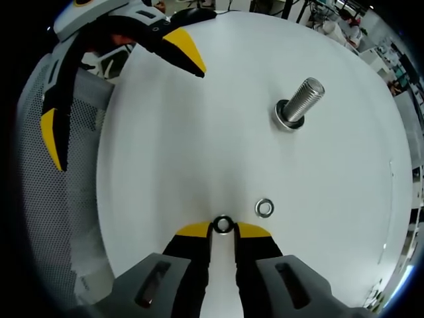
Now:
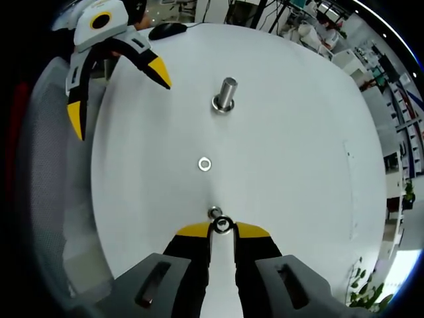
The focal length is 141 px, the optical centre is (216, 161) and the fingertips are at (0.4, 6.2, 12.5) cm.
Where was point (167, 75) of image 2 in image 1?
[199, 55]
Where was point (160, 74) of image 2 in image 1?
[185, 51]
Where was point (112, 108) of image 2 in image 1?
[121, 107]
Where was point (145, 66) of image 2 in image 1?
[159, 43]
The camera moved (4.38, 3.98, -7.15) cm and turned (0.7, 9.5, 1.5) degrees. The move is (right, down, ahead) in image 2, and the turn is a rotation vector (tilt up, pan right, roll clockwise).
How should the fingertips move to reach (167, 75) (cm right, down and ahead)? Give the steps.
In image 1: (199, 55)
Lens distortion: too large to triangulate
Depth by eye ≈ 15.8 cm
Right of the camera ≈ -6.7 cm
Down from the camera ≈ -11.9 cm
From the fingertips = (right, down, depth) − fingertips = (-6.7, -11.9, 15.8) − (0.4, 6.2, 12.5) = (-7.1, -18.1, 3.3) cm
Between the fingers? no
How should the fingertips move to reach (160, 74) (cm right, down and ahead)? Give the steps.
In image 1: (185, 51)
Lens distortion: too large to triangulate
Depth by eye ≈ 15.2 cm
Right of the camera ≈ -7.5 cm
Down from the camera ≈ -11.8 cm
From the fingertips = (right, down, depth) − fingertips = (-7.5, -11.8, 15.2) − (0.4, 6.2, 12.5) = (-7.9, -18.0, 2.7) cm
Between the fingers? no
